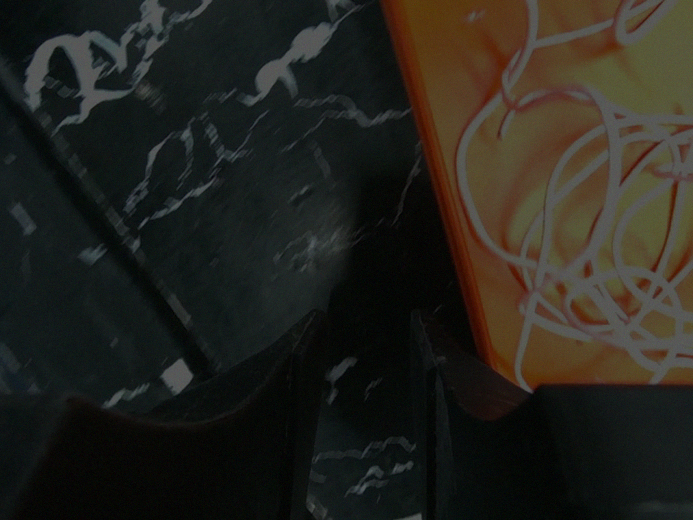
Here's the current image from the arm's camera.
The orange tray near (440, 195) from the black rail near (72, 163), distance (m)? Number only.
0.127
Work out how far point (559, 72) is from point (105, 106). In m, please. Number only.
0.147
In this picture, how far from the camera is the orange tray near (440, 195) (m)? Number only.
0.148
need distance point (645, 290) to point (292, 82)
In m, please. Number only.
0.131
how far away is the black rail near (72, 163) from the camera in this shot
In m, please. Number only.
0.171
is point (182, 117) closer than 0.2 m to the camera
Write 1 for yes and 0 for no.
1
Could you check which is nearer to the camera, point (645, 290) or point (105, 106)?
point (645, 290)
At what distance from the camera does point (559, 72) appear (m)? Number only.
0.135
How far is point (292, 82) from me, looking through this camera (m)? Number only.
0.152
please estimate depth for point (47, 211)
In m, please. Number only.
0.178
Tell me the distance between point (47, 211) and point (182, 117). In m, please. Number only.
0.064
